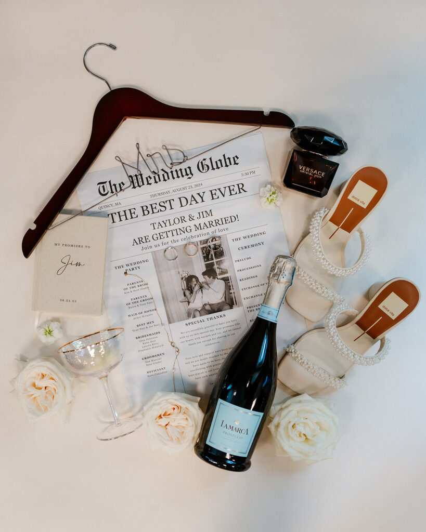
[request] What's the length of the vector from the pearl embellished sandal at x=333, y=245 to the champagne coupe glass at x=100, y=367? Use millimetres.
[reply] approximately 384 millimetres
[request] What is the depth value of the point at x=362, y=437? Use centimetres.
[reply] approximately 69 centimetres
